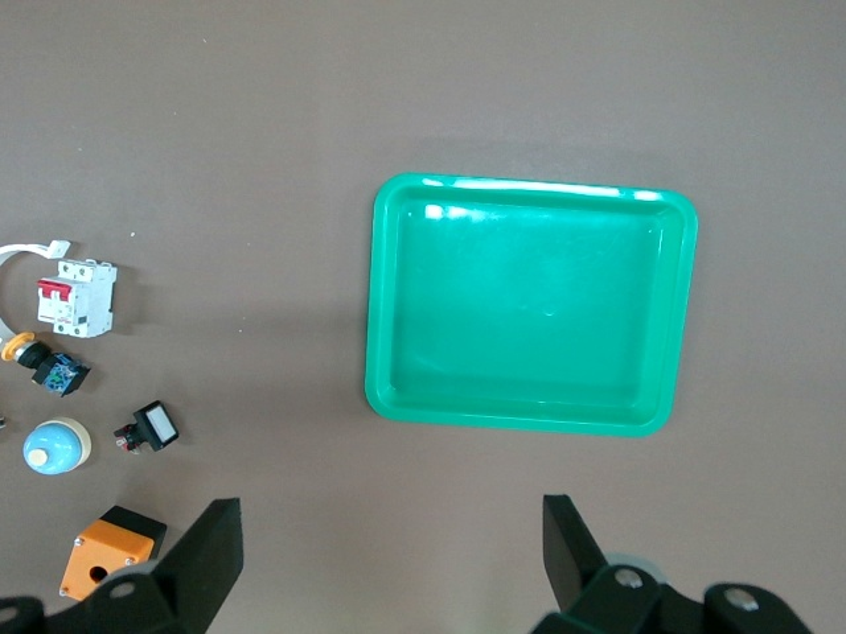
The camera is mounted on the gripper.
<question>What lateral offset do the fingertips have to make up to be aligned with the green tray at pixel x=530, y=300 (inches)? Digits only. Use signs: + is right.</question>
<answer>+5.1</answer>
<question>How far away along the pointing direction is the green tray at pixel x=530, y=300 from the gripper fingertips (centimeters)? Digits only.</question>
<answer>40.2</answer>
